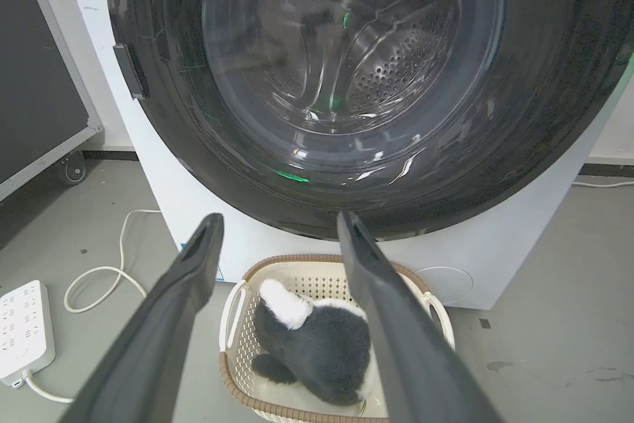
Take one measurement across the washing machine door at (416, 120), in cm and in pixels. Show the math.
Real span: about 47.1 cm
Edge pixels: (149, 120), (593, 120)
Apparent span = 593 - 149 = 444 px
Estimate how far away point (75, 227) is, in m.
0.866
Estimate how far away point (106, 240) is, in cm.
80.1
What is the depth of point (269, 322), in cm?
45.7
